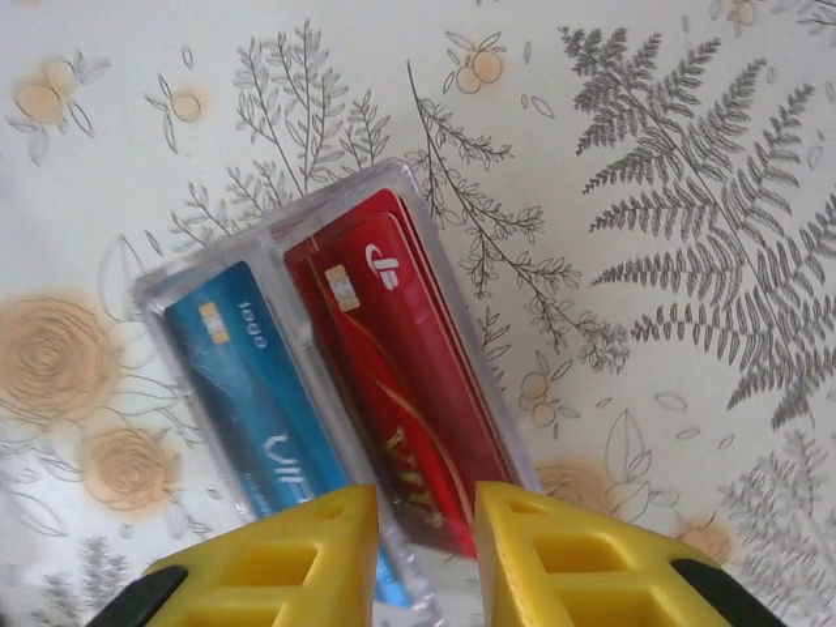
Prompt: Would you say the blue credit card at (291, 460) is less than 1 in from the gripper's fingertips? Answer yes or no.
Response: no

